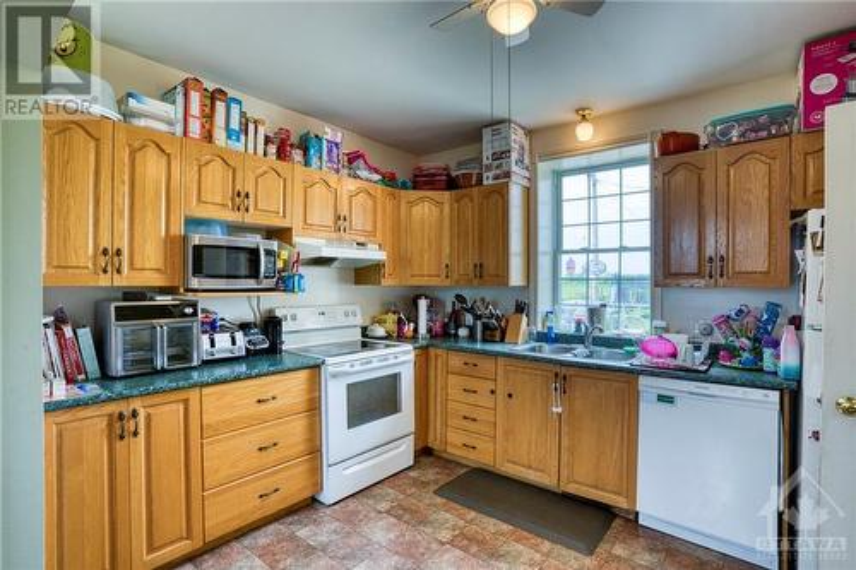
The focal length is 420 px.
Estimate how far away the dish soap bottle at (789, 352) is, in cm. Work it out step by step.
Opposite edges: (791, 324), (789, 380)
Real span ≈ 26.7 cm
Span in pixels = √((791 - 789)² + (380 - 324)²) = 56 px
Depth = focal length · real span / span in pixels = 420 · 26.7 / 56 = 200.2 cm
